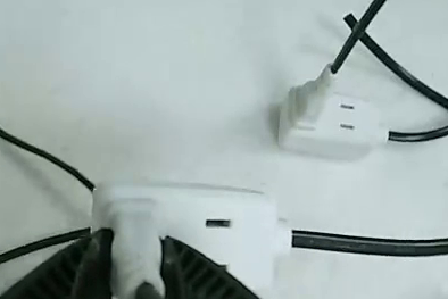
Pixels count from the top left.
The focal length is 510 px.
Prompt: If the gripper is at the image centre, which way, left or right, must it move in the image to get away from the white corded fitting at (329, 123)?
Response: left

Prompt: Suppose a robot must pull the white corded fitting at (329, 123), not push it, so it lines up with the image centre. Which side of the white corded fitting at (329, 123) should the gripper hold, left or right?
Response: left

